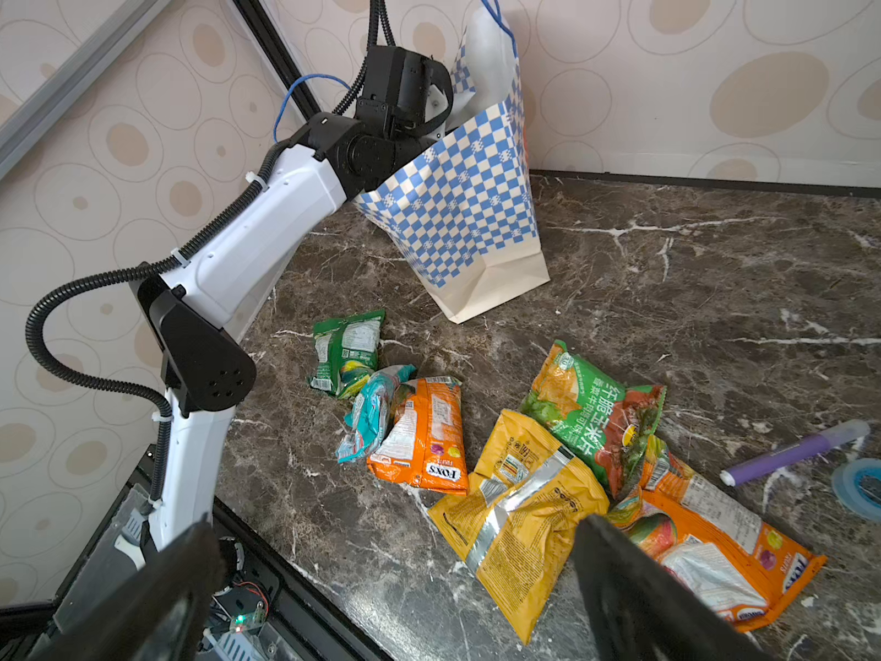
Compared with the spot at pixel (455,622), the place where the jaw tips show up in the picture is higher.
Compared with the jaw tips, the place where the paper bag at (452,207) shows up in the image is higher.
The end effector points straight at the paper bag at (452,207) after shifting 5.8 cm right and 1.5 cm up.
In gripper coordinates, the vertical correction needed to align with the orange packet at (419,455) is 25.6 cm down.
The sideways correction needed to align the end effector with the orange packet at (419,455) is 2.5 cm right.
